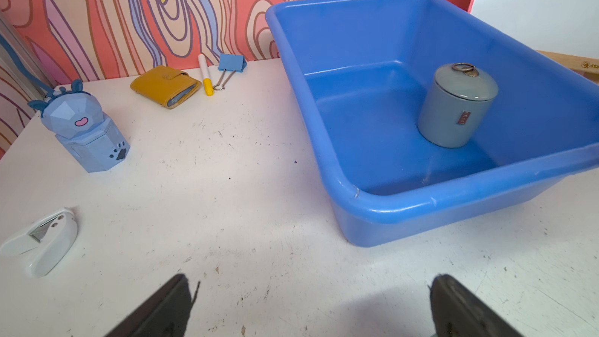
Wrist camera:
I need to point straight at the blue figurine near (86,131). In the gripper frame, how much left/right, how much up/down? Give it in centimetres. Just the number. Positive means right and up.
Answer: -27.8, -3.9
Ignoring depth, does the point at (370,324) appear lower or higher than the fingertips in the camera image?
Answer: lower
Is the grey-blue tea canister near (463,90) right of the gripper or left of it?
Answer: right
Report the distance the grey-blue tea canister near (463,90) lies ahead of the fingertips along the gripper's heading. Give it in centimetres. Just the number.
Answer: 25.0
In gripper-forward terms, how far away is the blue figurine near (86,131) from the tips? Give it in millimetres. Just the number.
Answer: 225
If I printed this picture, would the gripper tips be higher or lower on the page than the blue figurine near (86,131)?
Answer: lower
